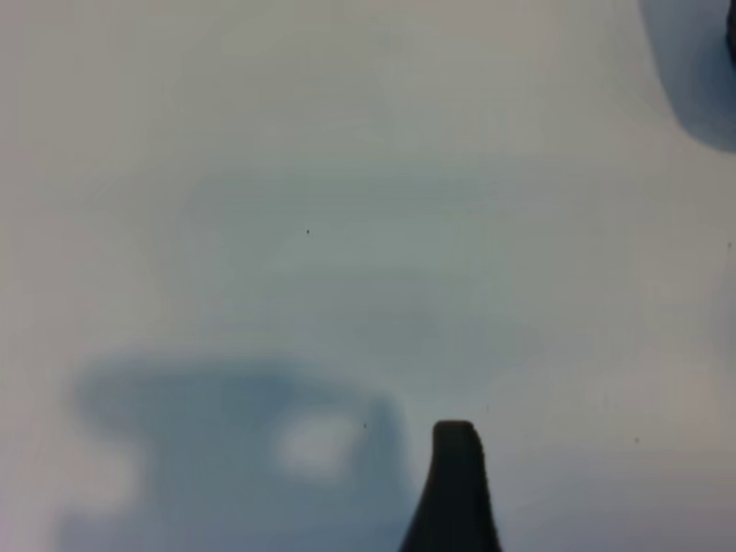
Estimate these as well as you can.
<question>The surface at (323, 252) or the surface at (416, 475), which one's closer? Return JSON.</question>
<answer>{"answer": "surface at (416, 475)"}</answer>
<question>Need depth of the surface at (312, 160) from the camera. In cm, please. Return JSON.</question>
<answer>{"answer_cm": 37.7}</answer>
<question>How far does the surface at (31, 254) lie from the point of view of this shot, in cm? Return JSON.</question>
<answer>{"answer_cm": 34.5}</answer>
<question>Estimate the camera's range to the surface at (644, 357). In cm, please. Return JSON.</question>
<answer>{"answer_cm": 32.4}</answer>
